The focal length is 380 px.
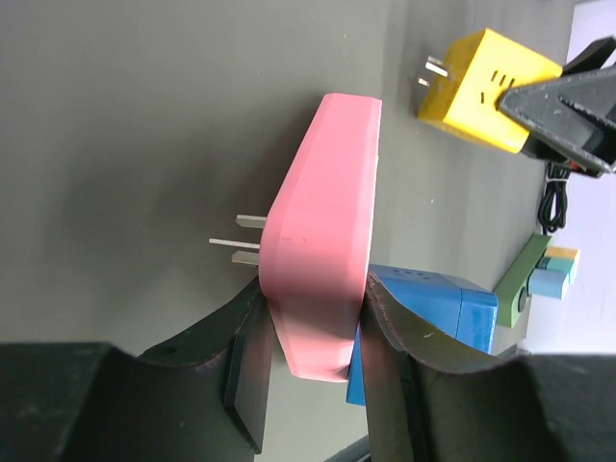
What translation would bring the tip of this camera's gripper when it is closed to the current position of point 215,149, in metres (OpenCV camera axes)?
(-0.043, -0.054, 0.013)

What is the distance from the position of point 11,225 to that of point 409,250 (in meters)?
0.261

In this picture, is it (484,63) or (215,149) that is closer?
(215,149)

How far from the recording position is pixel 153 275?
148 mm

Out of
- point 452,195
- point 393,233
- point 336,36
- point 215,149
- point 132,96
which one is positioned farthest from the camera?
point 452,195

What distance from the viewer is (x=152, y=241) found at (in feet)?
0.479

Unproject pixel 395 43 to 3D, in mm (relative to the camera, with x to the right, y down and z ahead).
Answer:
(56, -129, 256)

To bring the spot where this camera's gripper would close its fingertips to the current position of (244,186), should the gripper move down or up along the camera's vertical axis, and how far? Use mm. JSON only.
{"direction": "up", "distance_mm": 40}

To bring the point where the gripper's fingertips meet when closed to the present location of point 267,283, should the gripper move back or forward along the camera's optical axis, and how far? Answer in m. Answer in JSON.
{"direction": "back", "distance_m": 0.043}

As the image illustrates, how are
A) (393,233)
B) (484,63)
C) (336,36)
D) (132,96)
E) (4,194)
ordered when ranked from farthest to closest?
(393,233)
(484,63)
(336,36)
(132,96)
(4,194)

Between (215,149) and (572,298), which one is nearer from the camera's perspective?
(215,149)

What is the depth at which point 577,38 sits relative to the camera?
0.739 metres

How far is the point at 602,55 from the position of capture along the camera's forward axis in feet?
0.925

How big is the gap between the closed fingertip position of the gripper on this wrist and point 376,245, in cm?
12.9

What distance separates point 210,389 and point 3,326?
9.4 centimetres

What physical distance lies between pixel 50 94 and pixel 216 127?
6.1 cm

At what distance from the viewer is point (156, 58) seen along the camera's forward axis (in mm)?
138

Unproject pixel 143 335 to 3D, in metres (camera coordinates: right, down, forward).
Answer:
(-0.067, 0.041, 0.148)

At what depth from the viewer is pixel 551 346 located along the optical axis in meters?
0.737

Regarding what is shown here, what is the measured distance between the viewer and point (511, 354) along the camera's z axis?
64.8 centimetres

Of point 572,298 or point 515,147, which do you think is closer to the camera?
point 515,147

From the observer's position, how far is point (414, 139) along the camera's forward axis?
29.1 cm

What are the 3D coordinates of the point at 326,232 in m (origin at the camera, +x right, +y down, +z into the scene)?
(0.004, 0.000, 0.104)

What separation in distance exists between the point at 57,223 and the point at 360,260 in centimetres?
9.8

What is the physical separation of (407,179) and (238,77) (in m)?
0.167

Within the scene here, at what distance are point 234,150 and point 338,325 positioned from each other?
0.305ft

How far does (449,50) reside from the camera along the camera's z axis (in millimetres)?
278
